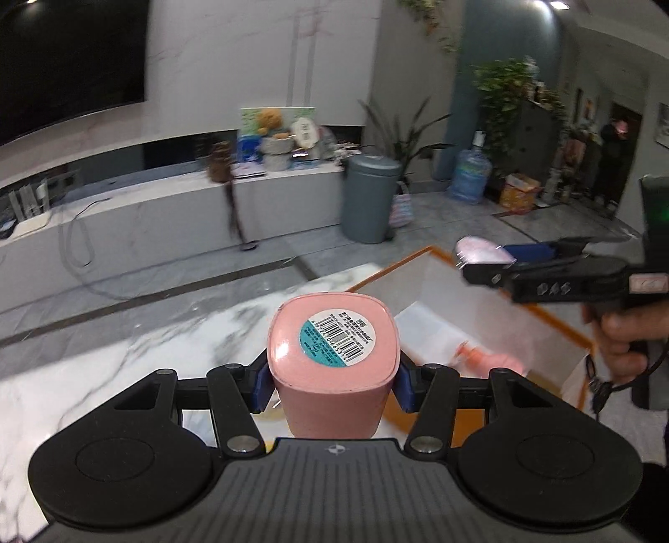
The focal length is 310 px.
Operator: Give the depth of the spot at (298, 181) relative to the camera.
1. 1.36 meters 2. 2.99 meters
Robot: 1. 1.36 meters
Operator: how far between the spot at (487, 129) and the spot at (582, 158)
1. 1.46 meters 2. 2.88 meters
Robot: 2. 2.88 meters
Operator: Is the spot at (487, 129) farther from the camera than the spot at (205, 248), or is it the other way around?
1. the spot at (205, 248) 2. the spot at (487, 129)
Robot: 2. the spot at (487, 129)
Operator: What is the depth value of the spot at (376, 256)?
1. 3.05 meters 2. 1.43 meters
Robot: 2. 1.43 meters
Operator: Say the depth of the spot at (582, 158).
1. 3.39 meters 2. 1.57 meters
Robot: 1. 3.39 meters
